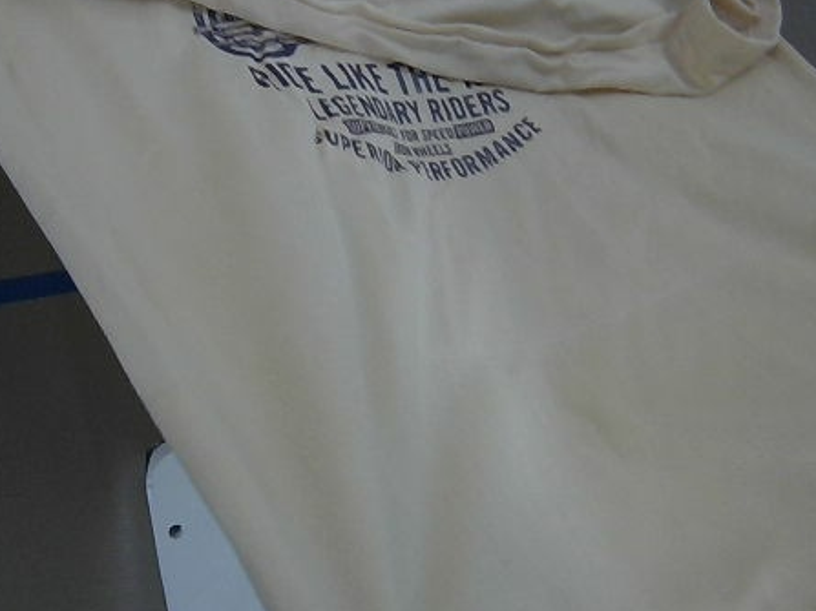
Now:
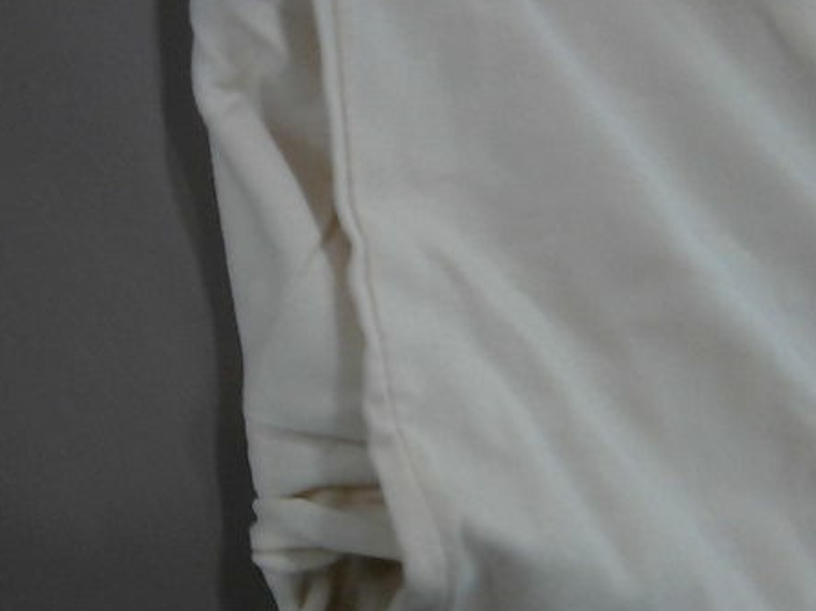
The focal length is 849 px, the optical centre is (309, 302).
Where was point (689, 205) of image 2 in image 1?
out of view
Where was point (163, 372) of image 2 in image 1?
out of view
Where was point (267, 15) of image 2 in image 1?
out of view
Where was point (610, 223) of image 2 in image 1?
out of view
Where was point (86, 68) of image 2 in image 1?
out of view
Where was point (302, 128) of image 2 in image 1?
out of view
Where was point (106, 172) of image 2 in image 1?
out of view
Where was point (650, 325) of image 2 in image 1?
out of view
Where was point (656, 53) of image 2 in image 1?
out of view
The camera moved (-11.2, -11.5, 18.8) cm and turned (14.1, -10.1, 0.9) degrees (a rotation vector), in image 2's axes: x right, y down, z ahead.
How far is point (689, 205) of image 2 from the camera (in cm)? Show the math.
Match in image 1: out of view, so can't triangulate
Depth ≈ 19.6 cm
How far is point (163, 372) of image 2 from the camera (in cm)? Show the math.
Match in image 1: out of view, so can't triangulate
Depth ≈ 16.3 cm
